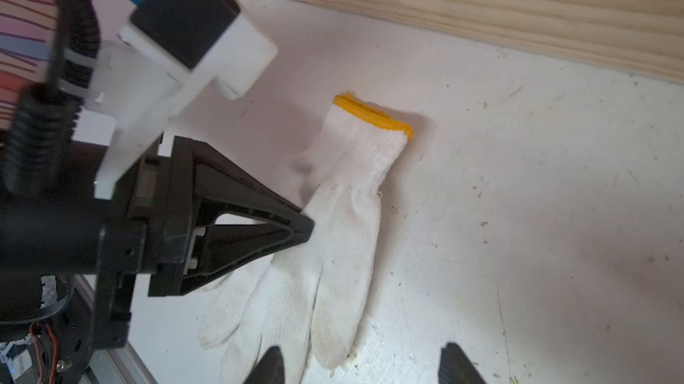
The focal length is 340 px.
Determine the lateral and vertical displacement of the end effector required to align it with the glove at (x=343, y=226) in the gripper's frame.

1.6 cm left and 4.1 cm down

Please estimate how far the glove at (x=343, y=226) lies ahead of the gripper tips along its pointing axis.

About 12.1 cm

